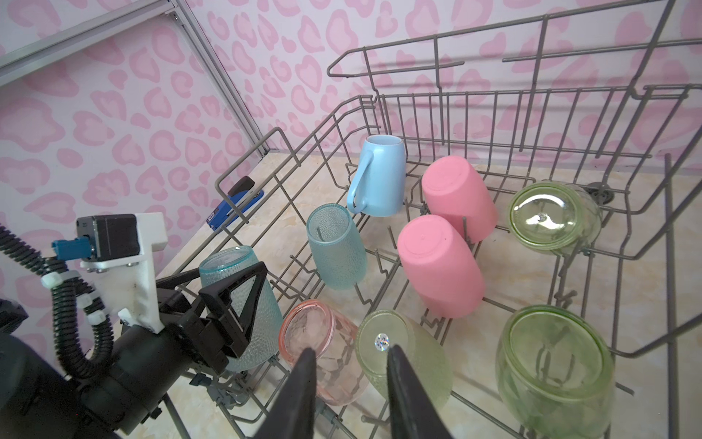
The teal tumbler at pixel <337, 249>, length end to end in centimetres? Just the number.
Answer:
11.8
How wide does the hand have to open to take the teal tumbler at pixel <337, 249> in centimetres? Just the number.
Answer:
6.5
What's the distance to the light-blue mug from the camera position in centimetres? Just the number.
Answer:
37.2
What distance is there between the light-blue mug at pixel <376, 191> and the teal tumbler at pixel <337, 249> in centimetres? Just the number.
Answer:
11.9
